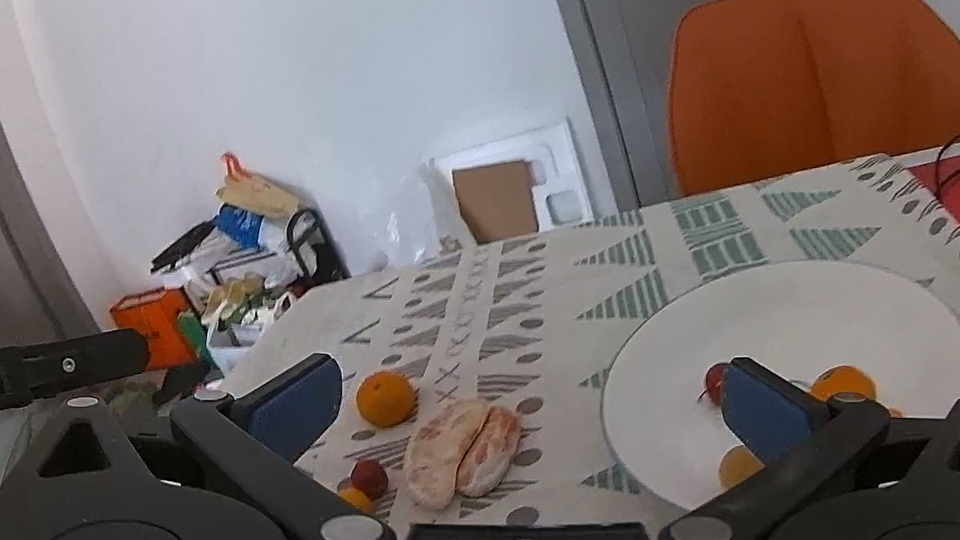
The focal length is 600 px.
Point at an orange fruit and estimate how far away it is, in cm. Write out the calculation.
Location: (384, 397)
Endpoints: (372, 373), (398, 424)
Span in pixels = √((398 − 372)² + (424 − 373)²) = 57 px
Physical span ≈ 4.1 cm
Distance = focal length × physical span / span in pixels = 600 × 4.1 / 57 = 43.2 cm
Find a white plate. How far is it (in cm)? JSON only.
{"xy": [810, 318], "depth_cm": 34.1}
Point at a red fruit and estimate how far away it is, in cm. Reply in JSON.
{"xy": [367, 477], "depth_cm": 33.7}
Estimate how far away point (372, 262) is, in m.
2.061
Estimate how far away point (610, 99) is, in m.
1.739
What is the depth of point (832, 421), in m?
0.079
